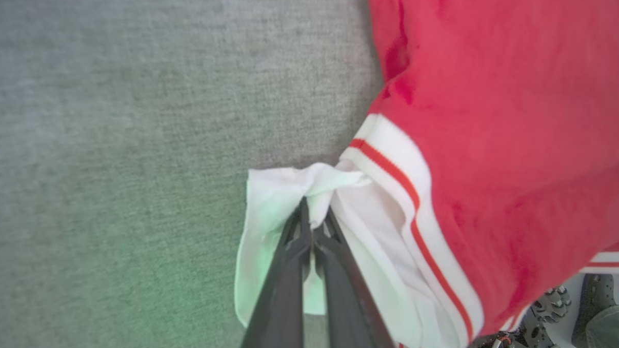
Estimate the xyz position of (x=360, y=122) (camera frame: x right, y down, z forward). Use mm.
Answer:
(22, -22, 105)

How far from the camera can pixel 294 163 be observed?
4.04 inches

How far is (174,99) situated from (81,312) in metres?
0.088

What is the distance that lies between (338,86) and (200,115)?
2.12 inches

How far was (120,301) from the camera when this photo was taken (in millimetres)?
97

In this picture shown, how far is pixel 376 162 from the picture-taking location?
102 millimetres

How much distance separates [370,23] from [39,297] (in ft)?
0.529

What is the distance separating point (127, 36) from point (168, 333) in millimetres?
117

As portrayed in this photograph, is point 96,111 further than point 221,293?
No

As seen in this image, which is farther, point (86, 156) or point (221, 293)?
point (221, 293)

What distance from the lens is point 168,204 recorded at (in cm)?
9.6

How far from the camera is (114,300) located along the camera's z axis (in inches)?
3.79

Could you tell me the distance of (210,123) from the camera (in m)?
0.092

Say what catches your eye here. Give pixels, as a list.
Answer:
- white sleeve (283,193)

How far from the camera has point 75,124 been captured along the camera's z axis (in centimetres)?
8.2

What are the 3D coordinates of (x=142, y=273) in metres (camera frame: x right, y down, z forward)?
(-0.066, 0.039, 0.098)

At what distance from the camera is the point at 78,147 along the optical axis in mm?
84
